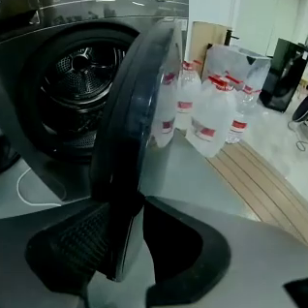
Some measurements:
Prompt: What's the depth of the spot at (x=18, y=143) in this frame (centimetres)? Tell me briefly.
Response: Looking through the camera, the spot at (x=18, y=143) is about 32.3 cm away.

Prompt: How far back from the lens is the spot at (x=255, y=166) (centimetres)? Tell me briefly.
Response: The distance between the lens and the spot at (x=255, y=166) is 108.6 cm.

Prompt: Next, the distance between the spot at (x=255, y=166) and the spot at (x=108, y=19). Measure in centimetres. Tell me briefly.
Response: Straight-line distance, the spot at (x=255, y=166) to the spot at (x=108, y=19): 130.4 cm.

